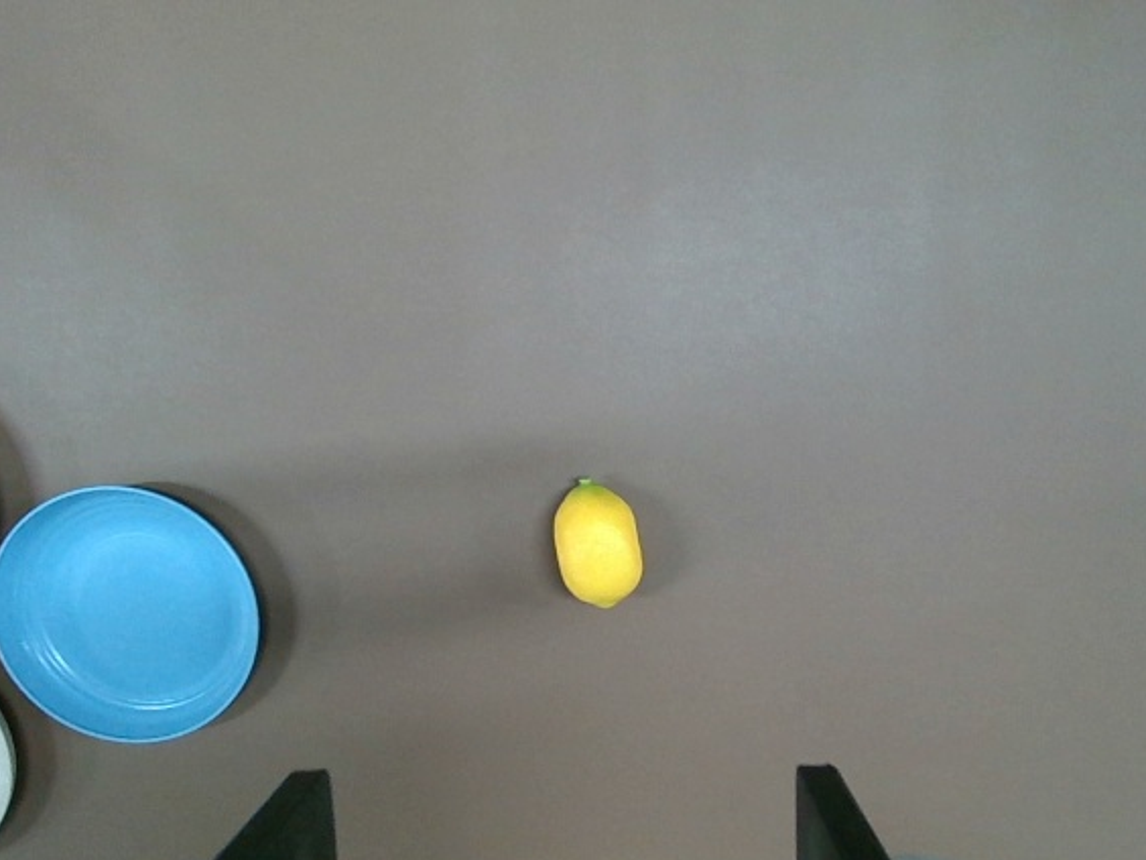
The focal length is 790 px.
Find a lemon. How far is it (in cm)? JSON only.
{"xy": [598, 543], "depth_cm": 53.4}
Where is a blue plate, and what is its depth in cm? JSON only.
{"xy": [118, 600], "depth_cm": 58.9}
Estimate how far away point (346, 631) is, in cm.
60.4
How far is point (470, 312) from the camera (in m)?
0.56
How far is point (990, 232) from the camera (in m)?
0.56
